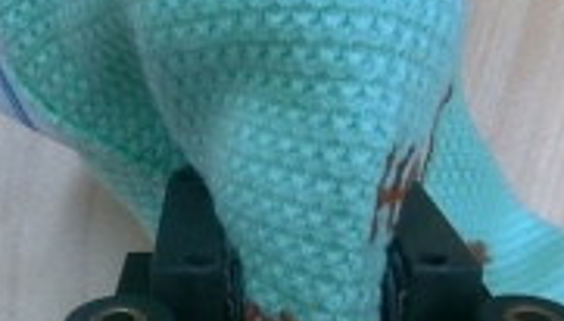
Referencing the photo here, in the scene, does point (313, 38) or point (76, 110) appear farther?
point (76, 110)

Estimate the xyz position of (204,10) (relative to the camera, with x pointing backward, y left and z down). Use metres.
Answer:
(-0.079, 0.009, -0.017)

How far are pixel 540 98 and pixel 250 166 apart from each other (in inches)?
4.61

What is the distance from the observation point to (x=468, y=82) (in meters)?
0.175

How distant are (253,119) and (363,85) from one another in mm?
14

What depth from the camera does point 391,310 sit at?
82mm

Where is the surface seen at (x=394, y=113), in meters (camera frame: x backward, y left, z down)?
(-0.079, -0.013, -0.005)

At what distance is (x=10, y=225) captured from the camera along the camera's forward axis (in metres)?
0.153

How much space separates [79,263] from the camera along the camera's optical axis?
0.151 metres

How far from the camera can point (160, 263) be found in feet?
0.266

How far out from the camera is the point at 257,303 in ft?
0.271

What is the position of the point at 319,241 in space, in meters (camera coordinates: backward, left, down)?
(-0.079, -0.004, 0.010)

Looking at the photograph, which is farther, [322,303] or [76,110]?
[76,110]

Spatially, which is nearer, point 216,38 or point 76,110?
point 216,38

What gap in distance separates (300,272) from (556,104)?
11.9 centimetres

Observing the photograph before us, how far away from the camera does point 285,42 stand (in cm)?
7.7

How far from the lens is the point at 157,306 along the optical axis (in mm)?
78

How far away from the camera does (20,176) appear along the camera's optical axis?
15.8cm

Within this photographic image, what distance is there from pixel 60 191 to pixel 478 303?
10.8cm

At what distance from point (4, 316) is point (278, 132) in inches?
3.84
